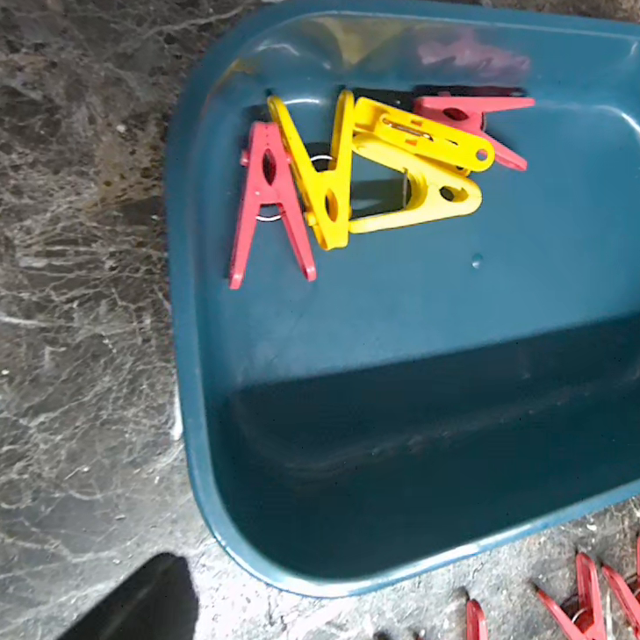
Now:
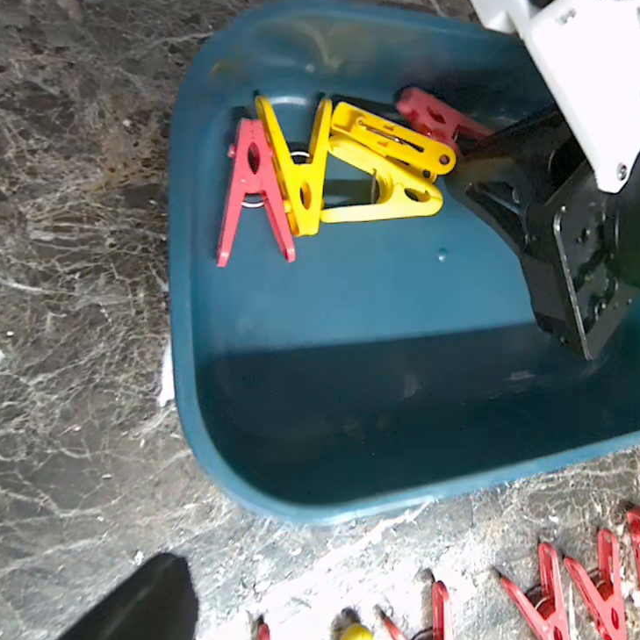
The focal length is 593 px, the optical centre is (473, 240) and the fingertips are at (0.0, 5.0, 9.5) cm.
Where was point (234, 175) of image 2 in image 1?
[247, 186]
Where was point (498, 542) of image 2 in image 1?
[534, 554]
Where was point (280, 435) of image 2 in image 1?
[308, 470]
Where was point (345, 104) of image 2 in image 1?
[367, 99]
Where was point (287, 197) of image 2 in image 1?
[310, 207]
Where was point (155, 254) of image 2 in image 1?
[161, 275]
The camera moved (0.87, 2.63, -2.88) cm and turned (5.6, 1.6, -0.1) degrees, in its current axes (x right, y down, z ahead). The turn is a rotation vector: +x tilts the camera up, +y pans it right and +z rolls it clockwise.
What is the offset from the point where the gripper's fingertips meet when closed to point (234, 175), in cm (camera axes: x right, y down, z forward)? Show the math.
In image 1: (247, 186)
Lens distortion: small
Corrected for the turn = (247, 186) rotated by (-5.6, -1.6, 0.1) degrees = (229, 243)
Shift in y = 243 - 175 = 68 px
Pixels from centre = 243 - 240 = 3 px
Depth = (focal length × move down - pixels from centre × move ahead) / shift = (593 × 2.63 - 3 × (-2.88)) / 68 = (1559.59 - (-8.64)) / 68 = 1568.23 / 68 = 23.1 cm
Right of the camera = (x - centre x) × depth / focal length = (234 - 473) × 23.1 / 593 = -9.3 cm
Down from the camera = (y - centre y) × depth / focal length = (175 - 240) × 23.1 / 593 = -2.5 cm
From the fingertips = (right, down, depth) - fingertips = (-9.3, -2.5, 23.1) - (0.0, 5.0, 9.5) = (-9.3, -7.5, 13.6) cm
Between the fingers? no
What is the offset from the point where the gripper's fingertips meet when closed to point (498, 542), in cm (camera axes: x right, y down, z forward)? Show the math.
In image 1: (534, 554)
Lens distortion: small
Corrected for the turn = (534, 554) rotated by (-5.6, -1.6, 0.1) degrees = (520, 632)
Shift in y = 632 - 542 = 90 px
Pixels from centre = 632 - 240 = 392 px
Depth = (focal length × move down - pixels from centre × move ahead) / shift = (593 × 2.63 - 392 × (-2.88)) / 90 = (1559.59 - (-1128.96)) / 90 = 2688.55 / 90 = 29.9 cm
Right of the camera ≈ 1.2 cm
Down from the camera ≈ 14.3 cm
From the fingertips = (right, down, depth) - fingertips = (1.2, 14.3, 29.9) - (0.0, 5.0, 9.5) = (1.2, 9.3, 20.4) cm
Between the fingers? no
